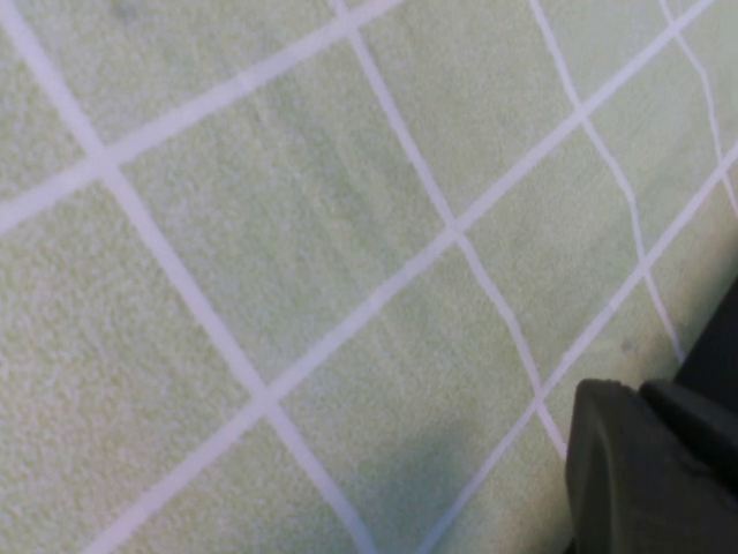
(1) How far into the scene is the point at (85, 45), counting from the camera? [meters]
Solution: Approximately 0.089 m
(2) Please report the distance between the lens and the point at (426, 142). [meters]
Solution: Approximately 0.123 m
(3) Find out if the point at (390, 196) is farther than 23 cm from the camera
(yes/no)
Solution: No
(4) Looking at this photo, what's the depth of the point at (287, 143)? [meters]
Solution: Approximately 0.106 m
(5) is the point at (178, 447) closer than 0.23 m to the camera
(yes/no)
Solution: Yes
